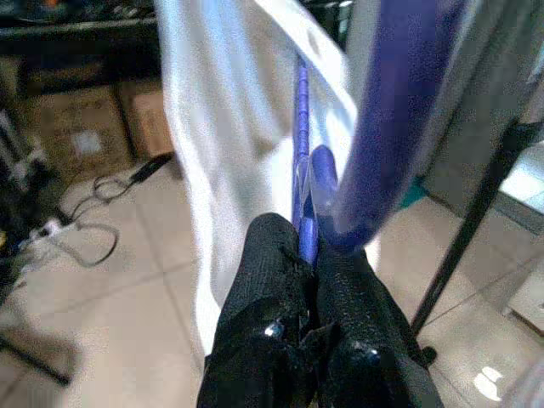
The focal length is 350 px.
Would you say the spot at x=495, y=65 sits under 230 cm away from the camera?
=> yes
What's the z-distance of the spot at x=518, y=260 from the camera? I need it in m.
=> Around 1.240 m.
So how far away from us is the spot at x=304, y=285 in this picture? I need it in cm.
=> That's 6.8 cm.
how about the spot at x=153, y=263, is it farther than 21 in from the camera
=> yes
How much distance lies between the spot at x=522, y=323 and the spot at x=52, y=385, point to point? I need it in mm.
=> My estimate is 1349 mm.
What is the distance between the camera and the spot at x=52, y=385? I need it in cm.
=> It's roughly 86.3 cm from the lens.
